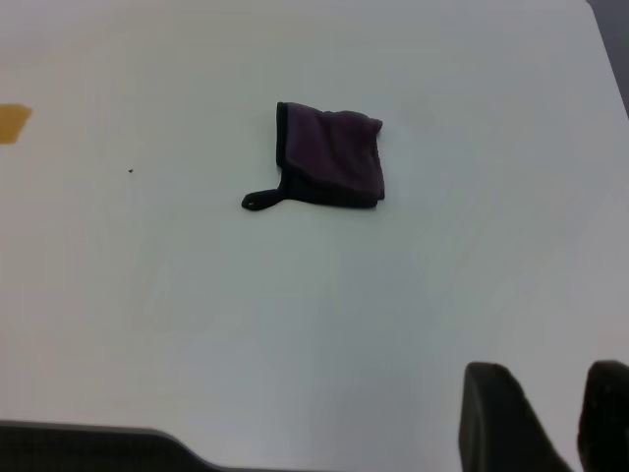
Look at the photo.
Q: Length of the straight line joining point x=330, y=263 and point x=288, y=429 in cm? Round it.
A: 15 cm
Q: Checking: how far is point x=316, y=375 from point x=535, y=435 in cm? Round it.
A: 40 cm
Q: Which of point x=535, y=435 and point x=540, y=153 is the camera farther from?
A: point x=540, y=153
Q: the depth at point x=316, y=375 in cm? Round it.
A: 49 cm
Q: what is distance of point x=288, y=429 to the camera
In cm, please. Round it.
A: 46 cm
